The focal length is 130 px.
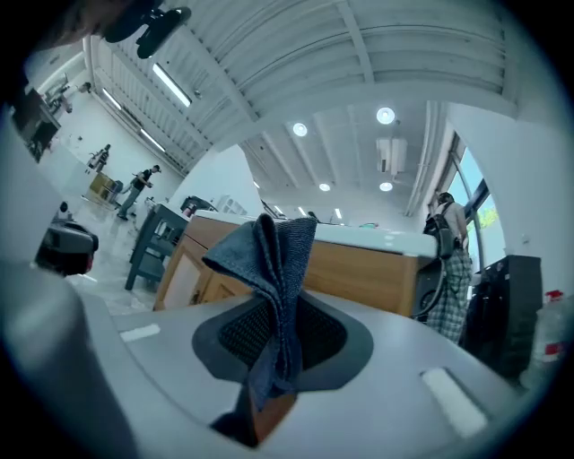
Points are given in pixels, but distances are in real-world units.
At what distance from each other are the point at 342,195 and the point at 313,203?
180.4 cm

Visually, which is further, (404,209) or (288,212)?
(288,212)

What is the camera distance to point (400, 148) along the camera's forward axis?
11.111ft

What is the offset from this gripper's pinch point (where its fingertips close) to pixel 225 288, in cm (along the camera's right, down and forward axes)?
(-9.7, 5.3, 9.8)

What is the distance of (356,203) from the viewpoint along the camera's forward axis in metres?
6.759

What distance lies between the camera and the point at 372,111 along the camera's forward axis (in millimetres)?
3134

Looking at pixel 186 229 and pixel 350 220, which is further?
pixel 350 220

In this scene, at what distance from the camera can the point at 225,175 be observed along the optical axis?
383.5cm

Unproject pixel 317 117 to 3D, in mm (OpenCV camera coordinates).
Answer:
(1147, -4095, 4298)

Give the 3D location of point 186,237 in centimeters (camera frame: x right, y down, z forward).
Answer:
(-33.4, 3.8, 38.5)

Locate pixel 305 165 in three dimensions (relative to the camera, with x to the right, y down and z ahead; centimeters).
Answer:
(96.0, -328.0, 700.0)

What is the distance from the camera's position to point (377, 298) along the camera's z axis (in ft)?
0.368

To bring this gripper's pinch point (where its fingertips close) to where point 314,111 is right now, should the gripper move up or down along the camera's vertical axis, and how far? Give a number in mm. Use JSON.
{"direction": "up", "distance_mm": 1601}

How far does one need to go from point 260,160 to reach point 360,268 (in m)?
8.741

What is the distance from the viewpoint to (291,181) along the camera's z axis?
8.682 m

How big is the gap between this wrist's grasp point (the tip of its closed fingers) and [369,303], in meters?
0.094

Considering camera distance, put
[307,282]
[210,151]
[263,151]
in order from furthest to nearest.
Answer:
[263,151]
[210,151]
[307,282]

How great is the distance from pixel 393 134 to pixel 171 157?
8.274 m

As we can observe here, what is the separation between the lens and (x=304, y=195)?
874.5cm

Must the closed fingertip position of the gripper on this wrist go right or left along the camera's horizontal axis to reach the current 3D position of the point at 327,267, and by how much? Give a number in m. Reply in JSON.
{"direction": "right", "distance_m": 0.054}

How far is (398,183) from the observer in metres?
4.539

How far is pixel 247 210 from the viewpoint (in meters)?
4.885

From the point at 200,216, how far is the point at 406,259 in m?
0.506

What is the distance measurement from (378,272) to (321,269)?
64 millimetres

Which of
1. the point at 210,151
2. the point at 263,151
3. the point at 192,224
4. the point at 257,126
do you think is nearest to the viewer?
the point at 192,224

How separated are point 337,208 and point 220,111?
6.813m

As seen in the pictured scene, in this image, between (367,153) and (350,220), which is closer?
(367,153)
